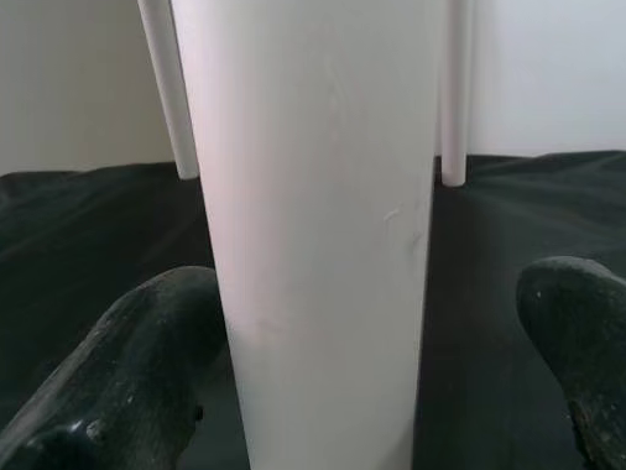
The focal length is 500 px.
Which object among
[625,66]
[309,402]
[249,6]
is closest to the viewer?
[249,6]

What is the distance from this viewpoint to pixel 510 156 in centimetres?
55.9

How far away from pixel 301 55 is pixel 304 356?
4.3 centimetres

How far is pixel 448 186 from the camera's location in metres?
0.529

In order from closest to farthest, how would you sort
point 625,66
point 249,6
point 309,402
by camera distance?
point 249,6
point 309,402
point 625,66

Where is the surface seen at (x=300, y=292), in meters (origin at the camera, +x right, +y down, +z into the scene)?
(-0.002, 0.008, 0.070)

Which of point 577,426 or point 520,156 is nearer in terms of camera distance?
point 577,426

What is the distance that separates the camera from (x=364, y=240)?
0.068m

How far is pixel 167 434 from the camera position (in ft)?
0.231

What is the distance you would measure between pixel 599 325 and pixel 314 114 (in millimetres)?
51

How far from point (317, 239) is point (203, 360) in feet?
0.106

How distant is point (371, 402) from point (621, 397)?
36 mm

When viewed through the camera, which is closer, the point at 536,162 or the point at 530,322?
the point at 530,322

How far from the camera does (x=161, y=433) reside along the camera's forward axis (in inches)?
2.70

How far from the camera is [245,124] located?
0.062m

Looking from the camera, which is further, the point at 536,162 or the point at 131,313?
the point at 536,162

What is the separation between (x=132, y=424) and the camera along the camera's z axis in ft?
0.205

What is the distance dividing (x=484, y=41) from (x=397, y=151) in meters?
0.568

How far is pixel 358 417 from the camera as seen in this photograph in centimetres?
8.1

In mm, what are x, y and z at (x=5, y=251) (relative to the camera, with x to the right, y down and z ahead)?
(-252, 14, 420)

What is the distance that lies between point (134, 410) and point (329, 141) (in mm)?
41

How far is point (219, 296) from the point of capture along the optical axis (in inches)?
3.51

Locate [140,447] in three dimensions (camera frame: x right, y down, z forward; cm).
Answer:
(-2.2, 2.7, 6.3)
